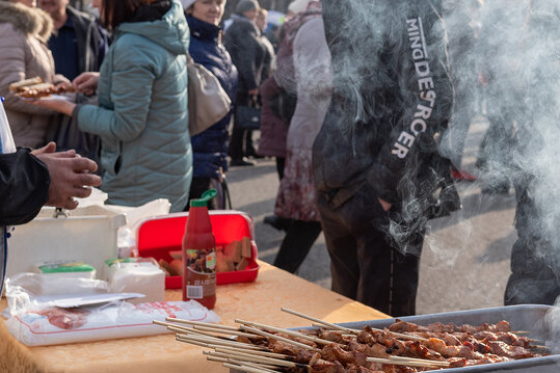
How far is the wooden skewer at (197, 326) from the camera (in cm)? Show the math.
Edge pixels: (155, 323), (239, 330)
Real span: about 19.2 cm
Span in pixels = sqrt((239 - 155)^2 + (330 - 323)^2) = 84 px
Focal length: about 930 px
Depth = focal length * real span / span in pixels = 930 * 19.2 / 84 = 212.6 cm
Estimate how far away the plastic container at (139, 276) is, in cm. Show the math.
Edge pixels: (107, 279), (165, 279)
Real span: about 17.9 cm
Span in pixels = 165 - 107 = 58 px
Depth = focal length * real span / span in pixels = 930 * 17.9 / 58 = 287.0 cm
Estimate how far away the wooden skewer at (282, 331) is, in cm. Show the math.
Edge pixels: (235, 321), (329, 344)
Real span: about 21.9 cm
Span in pixels = sqrt((329 - 235)^2 + (344 - 321)^2) = 97 px
Depth = focal length * real span / span in pixels = 930 * 21.9 / 97 = 210.0 cm
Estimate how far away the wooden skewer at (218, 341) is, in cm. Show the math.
Edge pixels: (175, 337), (261, 348)
Real span: about 18.4 cm
Span in pixels = sqrt((261 - 175)^2 + (348 - 337)^2) = 87 px
Depth = focal length * real span / span in pixels = 930 * 18.4 / 87 = 196.7 cm
